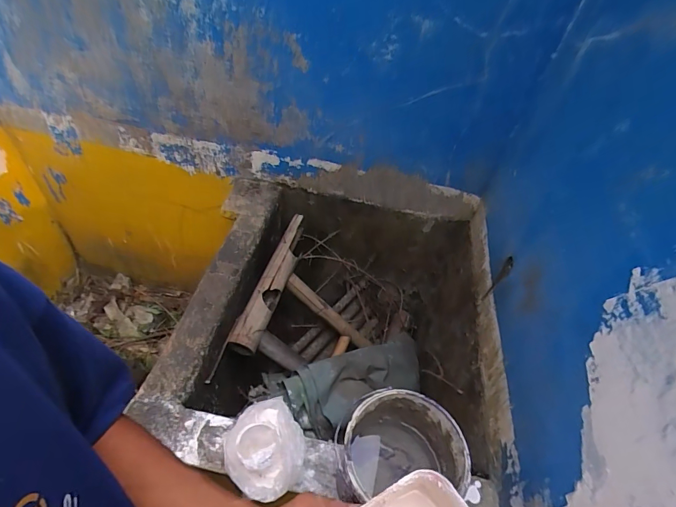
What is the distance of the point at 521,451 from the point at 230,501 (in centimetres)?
52.7

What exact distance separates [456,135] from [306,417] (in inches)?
35.31

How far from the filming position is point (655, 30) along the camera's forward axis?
1.995 feet

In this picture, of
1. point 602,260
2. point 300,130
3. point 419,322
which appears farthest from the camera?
point 419,322

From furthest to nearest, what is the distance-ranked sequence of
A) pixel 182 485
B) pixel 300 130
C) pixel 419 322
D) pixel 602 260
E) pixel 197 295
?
pixel 419 322 > pixel 300 130 > pixel 197 295 > pixel 602 260 > pixel 182 485

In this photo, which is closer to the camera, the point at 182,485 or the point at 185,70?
the point at 182,485

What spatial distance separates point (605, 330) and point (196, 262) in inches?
62.90

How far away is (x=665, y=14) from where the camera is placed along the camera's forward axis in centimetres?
58.9

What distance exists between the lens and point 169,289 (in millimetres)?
1844

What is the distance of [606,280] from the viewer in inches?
21.06

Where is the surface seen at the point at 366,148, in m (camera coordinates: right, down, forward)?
(0.085, -0.321, 1.173)

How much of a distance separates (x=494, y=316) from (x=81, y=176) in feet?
4.849

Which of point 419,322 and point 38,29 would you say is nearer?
point 38,29

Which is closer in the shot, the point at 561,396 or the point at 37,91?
the point at 561,396

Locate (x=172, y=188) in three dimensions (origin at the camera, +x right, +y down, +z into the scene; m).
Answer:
(-0.605, -0.238, 1.392)

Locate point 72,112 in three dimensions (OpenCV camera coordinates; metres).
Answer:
(-0.839, -0.446, 1.199)

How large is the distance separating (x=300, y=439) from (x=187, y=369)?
0.998 ft

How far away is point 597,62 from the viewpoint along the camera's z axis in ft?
2.466

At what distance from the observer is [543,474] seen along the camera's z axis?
23.00 inches

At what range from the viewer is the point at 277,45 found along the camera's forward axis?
962 millimetres

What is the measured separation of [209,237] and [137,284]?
527 millimetres

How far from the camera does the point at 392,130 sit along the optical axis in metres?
1.147

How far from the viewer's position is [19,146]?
1.332m
